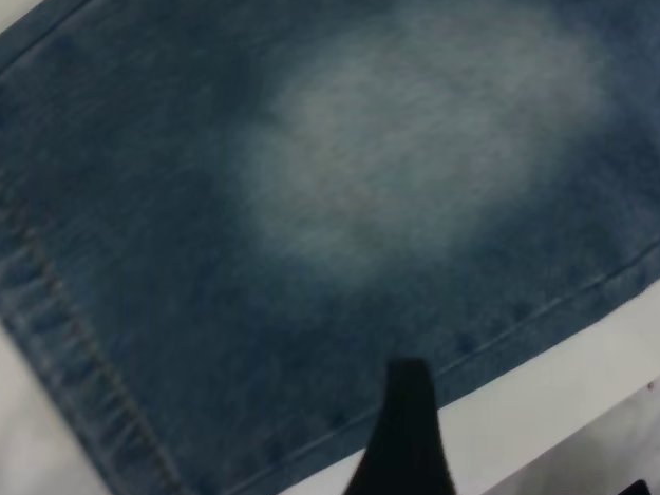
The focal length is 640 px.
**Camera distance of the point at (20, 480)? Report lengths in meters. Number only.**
0.215

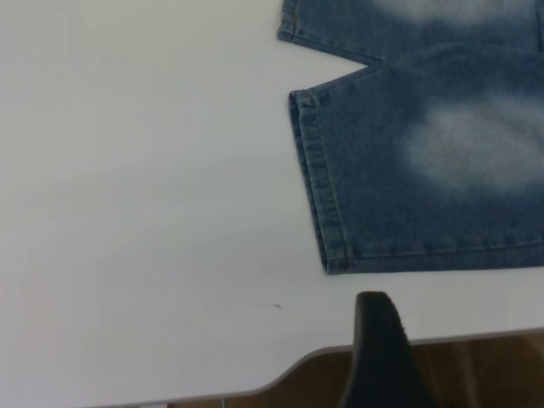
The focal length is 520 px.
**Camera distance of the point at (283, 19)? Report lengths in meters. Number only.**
0.540

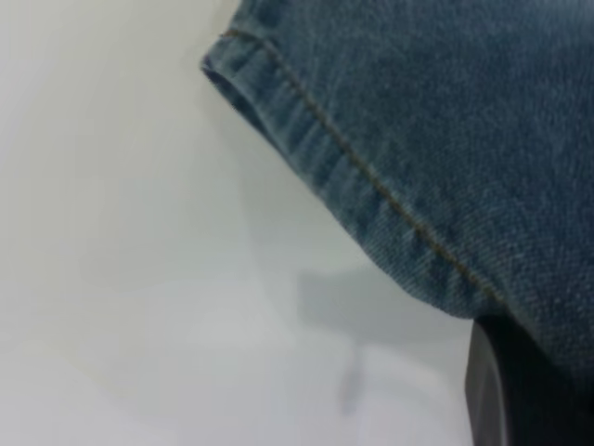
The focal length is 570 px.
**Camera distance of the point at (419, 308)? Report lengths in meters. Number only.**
0.211

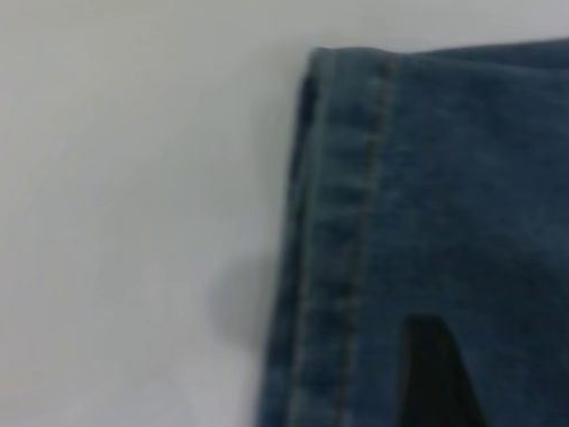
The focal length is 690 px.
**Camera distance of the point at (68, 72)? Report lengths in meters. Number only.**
0.215

